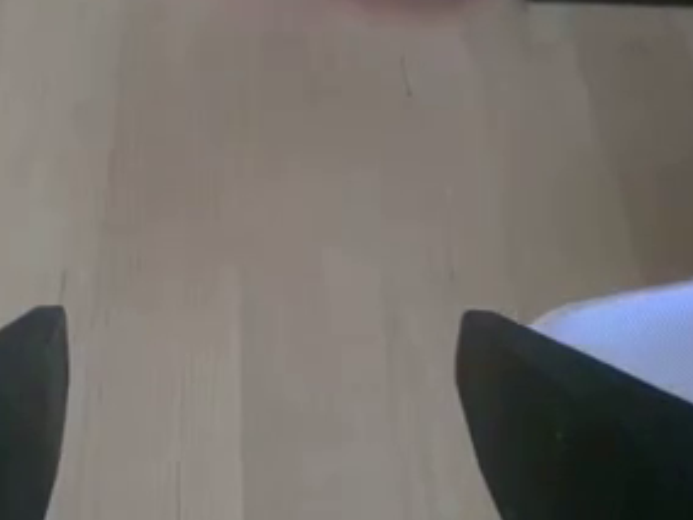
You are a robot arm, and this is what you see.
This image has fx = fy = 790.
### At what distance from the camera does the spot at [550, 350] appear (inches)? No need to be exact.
4 inches.

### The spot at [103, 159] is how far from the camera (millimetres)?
275 millimetres.

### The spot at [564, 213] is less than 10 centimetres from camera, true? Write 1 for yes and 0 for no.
0

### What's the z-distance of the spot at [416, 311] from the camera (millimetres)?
271 millimetres.

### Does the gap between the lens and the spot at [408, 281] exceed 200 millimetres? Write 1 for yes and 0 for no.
1

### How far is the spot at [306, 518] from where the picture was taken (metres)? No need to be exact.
0.23 metres.

